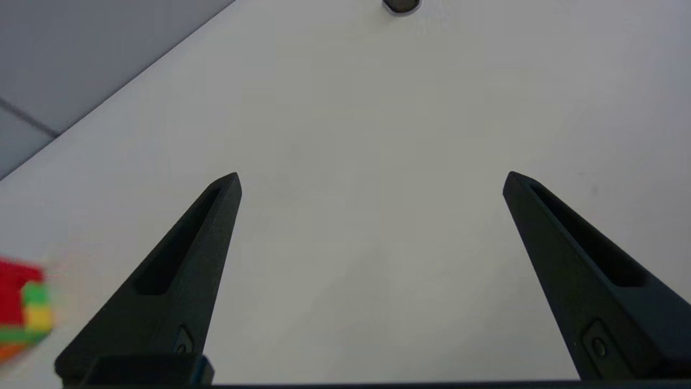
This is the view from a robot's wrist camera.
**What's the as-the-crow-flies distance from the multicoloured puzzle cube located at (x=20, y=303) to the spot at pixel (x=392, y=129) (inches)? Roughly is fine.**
12 in

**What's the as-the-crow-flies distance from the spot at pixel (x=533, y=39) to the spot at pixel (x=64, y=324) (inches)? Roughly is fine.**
17 in

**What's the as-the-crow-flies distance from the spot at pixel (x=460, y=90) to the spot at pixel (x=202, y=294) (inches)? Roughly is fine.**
10 in

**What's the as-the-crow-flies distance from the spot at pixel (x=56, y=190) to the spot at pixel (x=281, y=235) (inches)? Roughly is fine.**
9 in

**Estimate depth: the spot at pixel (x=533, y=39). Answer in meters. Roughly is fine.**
0.30 m

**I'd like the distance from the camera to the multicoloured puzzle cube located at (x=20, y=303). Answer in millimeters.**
256 mm

